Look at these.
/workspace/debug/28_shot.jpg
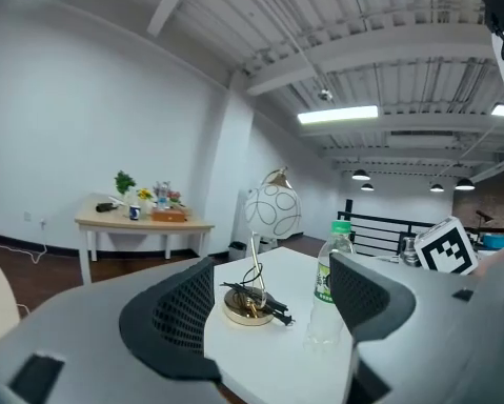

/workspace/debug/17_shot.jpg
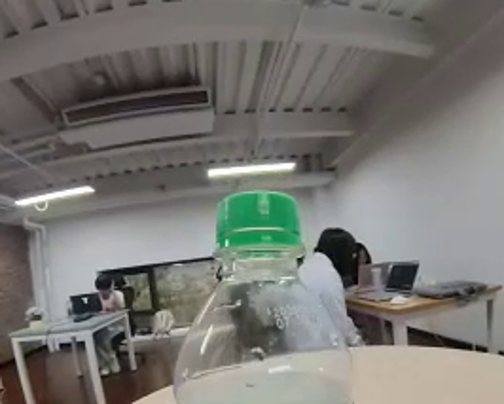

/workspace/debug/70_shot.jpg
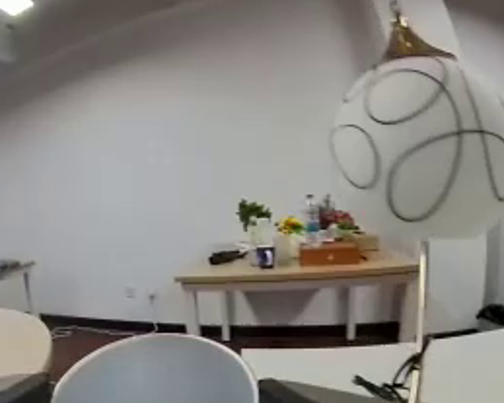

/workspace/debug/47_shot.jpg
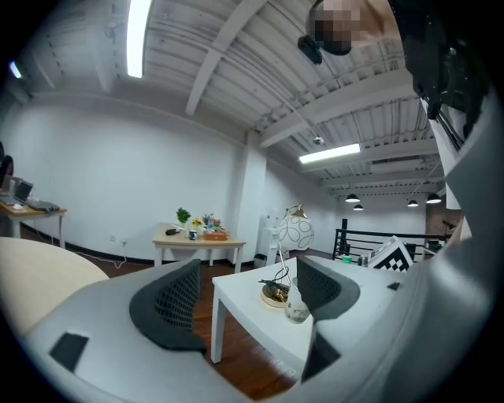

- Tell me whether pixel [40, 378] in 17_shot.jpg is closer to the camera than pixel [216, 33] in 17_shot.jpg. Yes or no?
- No.
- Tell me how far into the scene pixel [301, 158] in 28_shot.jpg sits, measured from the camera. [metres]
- That's 4.50 m.
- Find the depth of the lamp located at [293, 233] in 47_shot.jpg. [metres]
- It's 0.37 m away.
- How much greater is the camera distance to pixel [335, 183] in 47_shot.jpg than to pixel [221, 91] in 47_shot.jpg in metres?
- Depth difference is 3.09 m.
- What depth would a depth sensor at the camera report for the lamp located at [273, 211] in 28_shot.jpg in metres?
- I'd say 0.32 m.
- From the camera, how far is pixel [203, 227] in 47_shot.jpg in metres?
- Around 1.75 m.
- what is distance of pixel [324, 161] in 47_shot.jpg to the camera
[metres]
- Approximately 3.40 m.
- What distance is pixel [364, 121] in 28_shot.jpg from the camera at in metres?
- I'd say 2.71 m.
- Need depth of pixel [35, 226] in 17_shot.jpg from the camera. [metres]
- The depth is 4.60 m.
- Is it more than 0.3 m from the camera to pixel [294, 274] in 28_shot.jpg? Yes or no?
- Yes.
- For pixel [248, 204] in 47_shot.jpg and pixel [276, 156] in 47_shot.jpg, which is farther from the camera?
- Pixel [276, 156] in 47_shot.jpg is the farther one.
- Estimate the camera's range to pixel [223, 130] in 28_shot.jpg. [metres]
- About 2.22 m.
